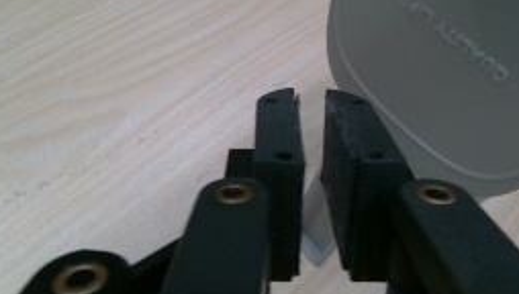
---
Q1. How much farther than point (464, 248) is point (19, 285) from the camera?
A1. 13.4 cm

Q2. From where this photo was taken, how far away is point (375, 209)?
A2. 8.5 cm

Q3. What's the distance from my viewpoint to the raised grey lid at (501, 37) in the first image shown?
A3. 9.7 cm

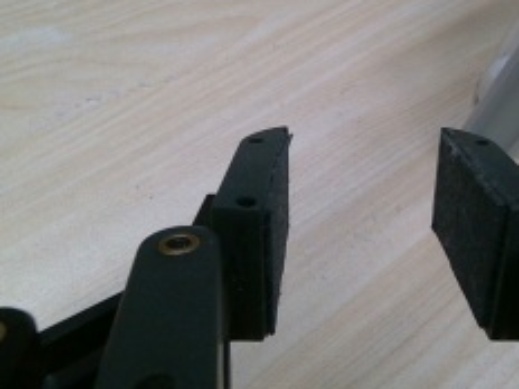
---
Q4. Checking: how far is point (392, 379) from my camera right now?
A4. 15.4 cm

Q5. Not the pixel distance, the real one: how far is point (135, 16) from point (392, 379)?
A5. 18.9 cm

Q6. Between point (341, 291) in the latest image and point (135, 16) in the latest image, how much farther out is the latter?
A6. 6.2 cm

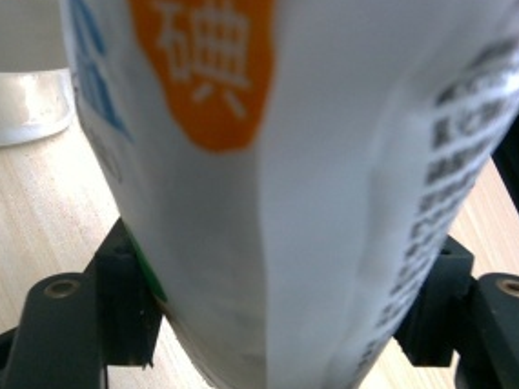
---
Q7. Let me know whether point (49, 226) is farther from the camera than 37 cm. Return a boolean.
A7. false

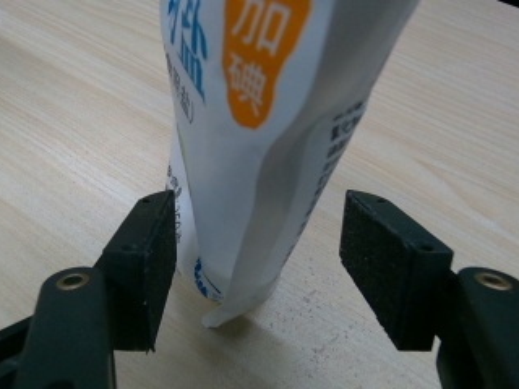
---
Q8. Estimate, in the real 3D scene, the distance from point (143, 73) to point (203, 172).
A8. 16.6 cm

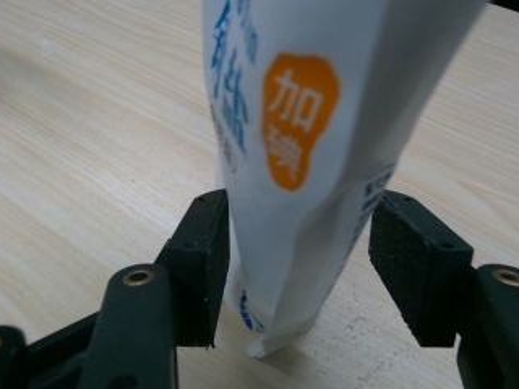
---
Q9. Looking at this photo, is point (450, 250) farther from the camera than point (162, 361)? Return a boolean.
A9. true

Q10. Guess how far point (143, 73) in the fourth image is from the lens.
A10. 20.9 cm

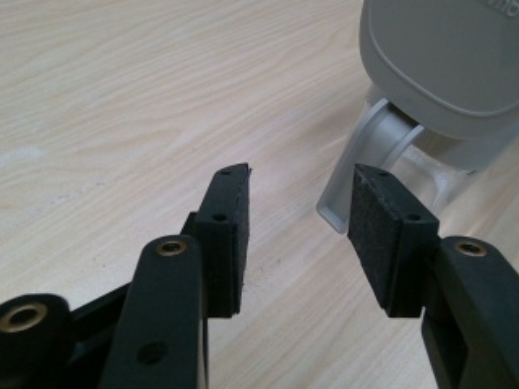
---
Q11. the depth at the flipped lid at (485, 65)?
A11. 11.1 cm

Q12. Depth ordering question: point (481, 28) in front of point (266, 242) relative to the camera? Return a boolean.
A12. true

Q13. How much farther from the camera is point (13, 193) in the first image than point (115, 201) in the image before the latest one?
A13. 5.0 cm

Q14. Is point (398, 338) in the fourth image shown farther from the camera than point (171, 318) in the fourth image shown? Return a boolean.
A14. false

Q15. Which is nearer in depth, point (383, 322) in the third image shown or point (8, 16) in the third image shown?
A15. point (383, 322) in the third image shown

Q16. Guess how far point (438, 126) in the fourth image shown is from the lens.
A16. 23.6 cm

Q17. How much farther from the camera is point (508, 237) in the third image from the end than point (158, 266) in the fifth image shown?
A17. 11.7 cm

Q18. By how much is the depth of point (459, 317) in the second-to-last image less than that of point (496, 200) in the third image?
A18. 38.4 cm

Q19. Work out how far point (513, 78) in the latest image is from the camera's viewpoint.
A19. 10.7 cm

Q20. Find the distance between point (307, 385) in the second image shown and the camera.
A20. 15.3 cm

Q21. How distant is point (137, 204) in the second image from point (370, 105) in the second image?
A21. 10.6 cm

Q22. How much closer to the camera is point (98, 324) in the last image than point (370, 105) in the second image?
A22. 14.2 cm

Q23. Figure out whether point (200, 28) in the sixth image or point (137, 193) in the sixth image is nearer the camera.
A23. point (137, 193) in the sixth image

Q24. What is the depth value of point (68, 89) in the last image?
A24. 26.0 cm

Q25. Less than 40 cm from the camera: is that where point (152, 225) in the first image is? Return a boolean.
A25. true

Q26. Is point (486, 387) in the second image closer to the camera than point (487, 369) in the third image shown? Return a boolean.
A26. false

